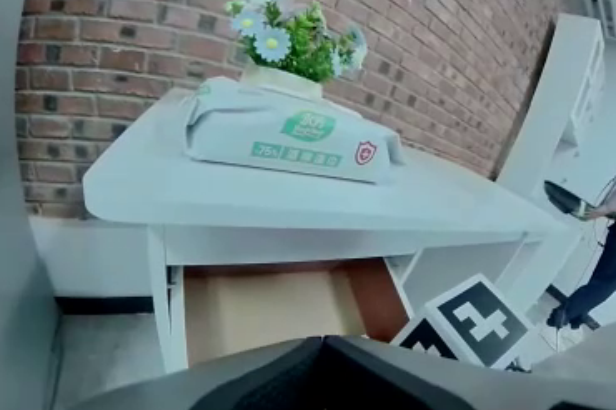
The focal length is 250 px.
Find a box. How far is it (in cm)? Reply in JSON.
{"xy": [240, 125], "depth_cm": 14.2}
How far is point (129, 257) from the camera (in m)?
0.658
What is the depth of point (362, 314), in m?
0.413
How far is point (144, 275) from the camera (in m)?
0.708
